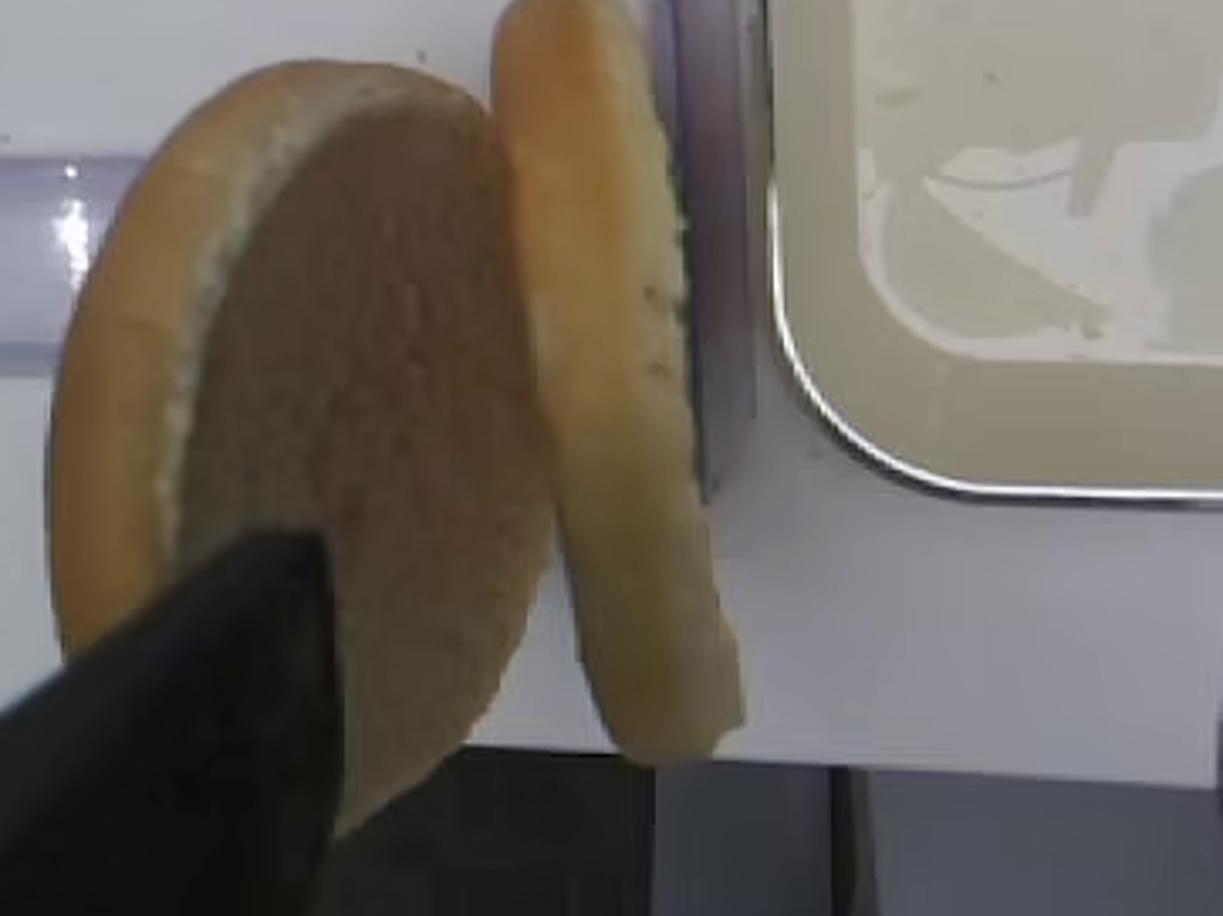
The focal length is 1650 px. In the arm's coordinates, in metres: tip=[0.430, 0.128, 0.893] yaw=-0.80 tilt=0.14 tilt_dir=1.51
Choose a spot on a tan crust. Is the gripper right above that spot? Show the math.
Tan crust: pixel (576, 99)
Spot straight below the gripper: (850, 239)
Gap right in the image: about -0.026 m
Gap up in the image: about 0.031 m
Image right, in the arm's axes = (cos(yaw), sin(yaw)) = (cos(-0.80), sin(-0.80)) = (0.697, -0.717)
Image up, in the arm's axes = (-sin(yaw), cos(yaw)) = (0.717, 0.697)
Move = gap right * image right + gap up * image up = -0.026 * (0.697, -0.717) + 0.031 * (0.717, 0.697) = (0.004, 0.040) m
New position = tip + move = (0.430, 0.128) + (0.004, 0.040) = (0.434, 0.168) m
Length of the move = sqrt(0.004^2 + 0.040^2) = 0.040 m
Lined up (within 0.02 m)? 0.040 >= 0.02, so no
